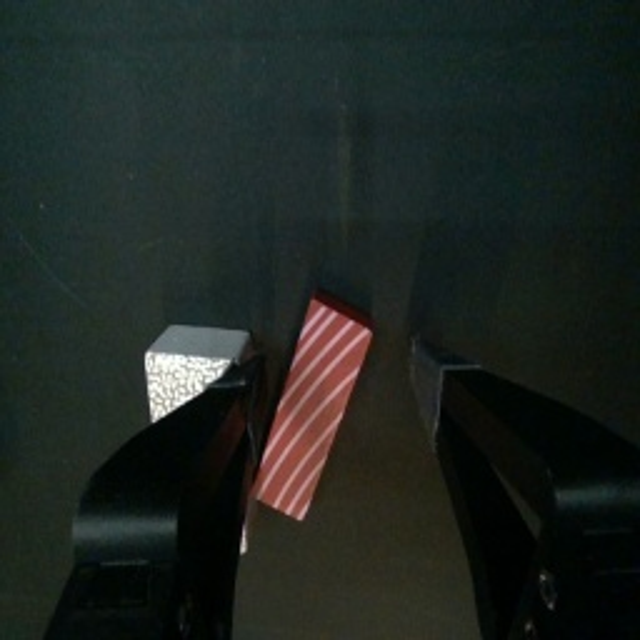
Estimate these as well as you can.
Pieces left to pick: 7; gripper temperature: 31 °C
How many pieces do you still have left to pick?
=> 7 pieces
I'd like to know the distance between the speckled pale block located at (196, 376) and the spot located at (313, 406). Measure in millimetres. Use a full sentence.
=> A straight line from the speckled pale block located at (196, 376) to the spot located at (313, 406) would be 42 millimeters long.
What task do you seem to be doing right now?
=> I seem to be positioning my open gripper to pick up a block from the dark surface.
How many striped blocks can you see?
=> There is one striped block.
Give the depth of the speckled pale block located at (196, 376) relative to the camera. Measure in millimetres. Use a full sentence.
=> In camera coordinates, the speckled pale block located at (196, 376) has a depth of 135 millimeters.
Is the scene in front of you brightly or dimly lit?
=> The scene is dimly lit, with a dark surface filling most of the view.
